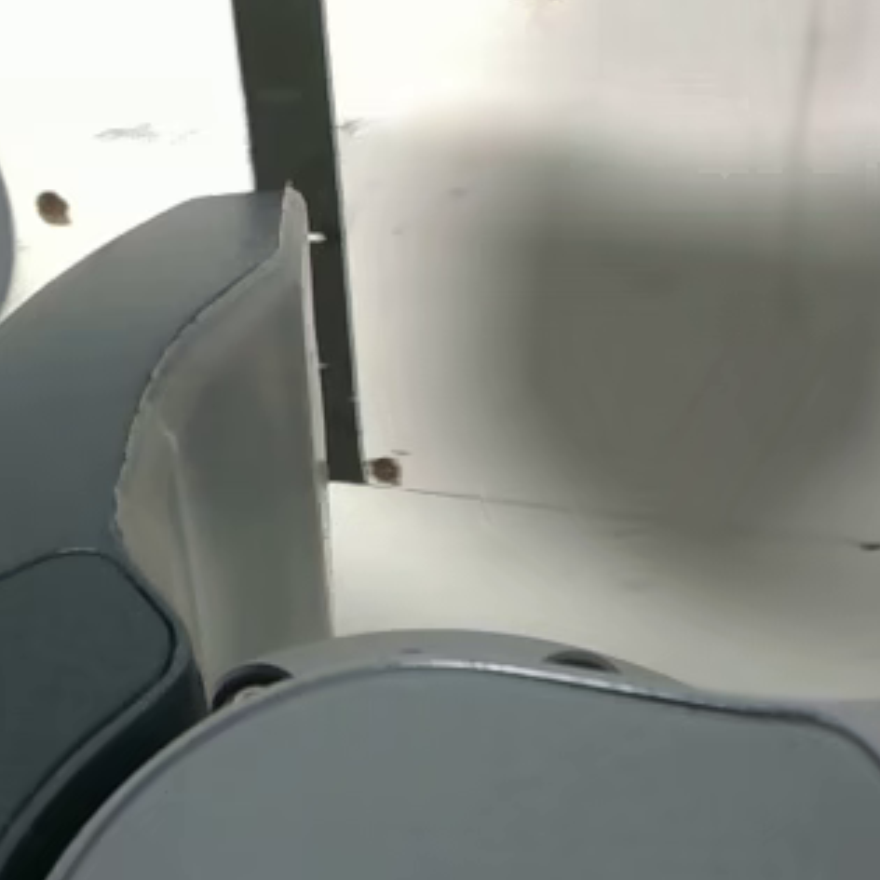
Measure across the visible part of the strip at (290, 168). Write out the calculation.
True size ≈ 2.0 cm
Opposite edges: (253, 173), (339, 163)
Size in the image = √((339 - 253)² + (173 - 163)²) = 87 px
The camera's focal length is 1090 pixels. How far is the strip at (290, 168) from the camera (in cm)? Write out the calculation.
Distance from the camera = focal length × true size / size in the image = 1090 × 2.0 / 87 = 25.1 cm
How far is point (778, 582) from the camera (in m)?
0.255
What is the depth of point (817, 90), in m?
0.200
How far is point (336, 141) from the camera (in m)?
0.233
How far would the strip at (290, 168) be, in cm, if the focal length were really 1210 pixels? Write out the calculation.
Distance from the camera = focal length × true size / size in the image = 1210 × 2.0 / 87 = 27.8 cm
